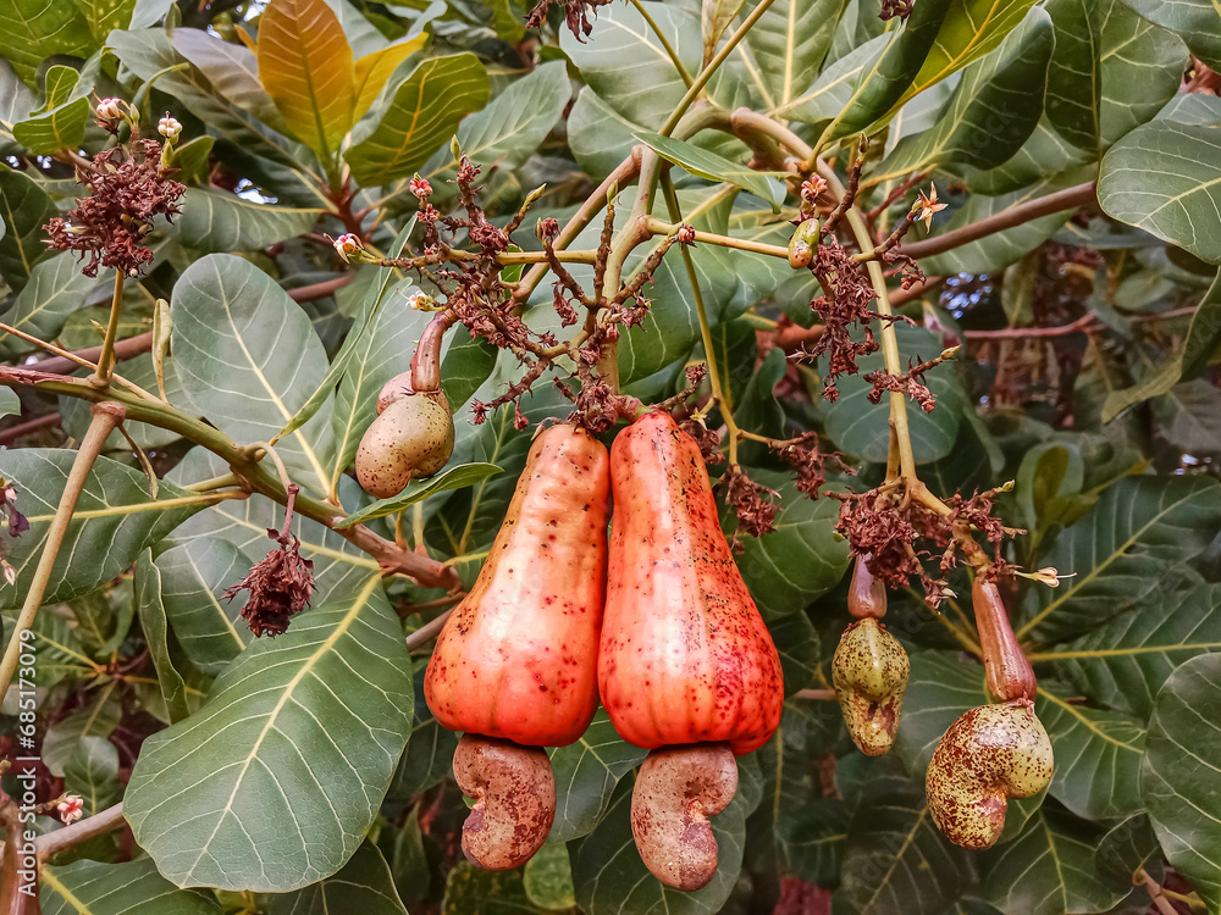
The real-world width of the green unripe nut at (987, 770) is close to 2.3 cm.
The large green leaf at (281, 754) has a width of 5.2 cm.
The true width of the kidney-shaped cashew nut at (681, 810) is 1.9 cm.
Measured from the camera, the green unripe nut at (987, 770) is 24.9 cm away.
